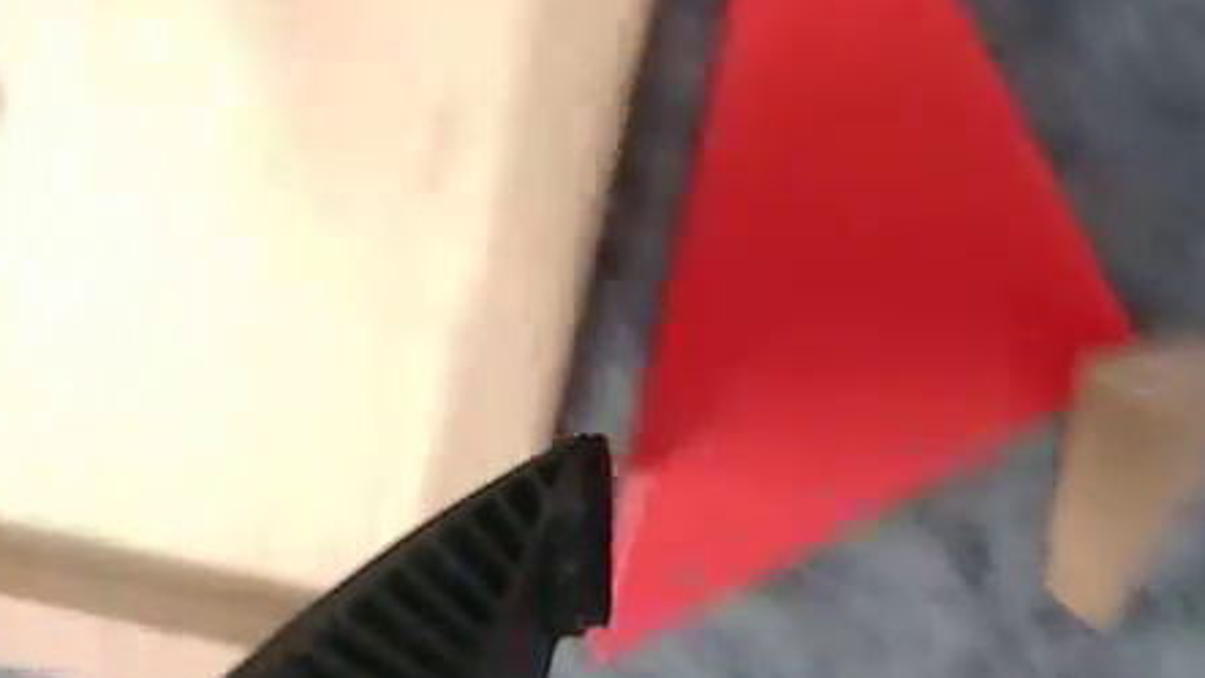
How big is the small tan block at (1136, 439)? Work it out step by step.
Physical size ≈ 3.3 cm
Edge pixels: (1045, 580), (1203, 339)
Size in pixels = √((1203 - 1045)² + (580 - 339)²) = 288 px
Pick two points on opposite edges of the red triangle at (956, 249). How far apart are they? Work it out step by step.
Physical size ≈ 4.4 cm
Edge pixels: (689, 191), (1109, 283)
Size in pixels = √((1109 - 689)² + (283 - 191)²) = 430 px
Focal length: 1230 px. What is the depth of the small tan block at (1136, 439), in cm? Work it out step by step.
Depth = focal length × physical size / size in pixels = 1230 × 3.3 / 288 = 14.1 cm
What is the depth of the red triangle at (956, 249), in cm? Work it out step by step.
Depth = focal length × physical size / size in pixels = 1230 × 4.4 / 430 = 12.6 cm
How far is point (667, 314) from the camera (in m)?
0.131
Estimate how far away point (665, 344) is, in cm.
13.2
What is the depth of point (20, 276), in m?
0.133
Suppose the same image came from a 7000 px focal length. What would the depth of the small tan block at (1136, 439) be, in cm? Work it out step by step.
Depth = focal length × physical size / size in pixels = 7000 × 3.3 / 288 = 80.2 cm
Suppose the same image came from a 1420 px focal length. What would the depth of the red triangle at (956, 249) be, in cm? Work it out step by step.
Depth = focal length × physical size / size in pixels = 1420 × 4.4 / 430 = 14.5 cm
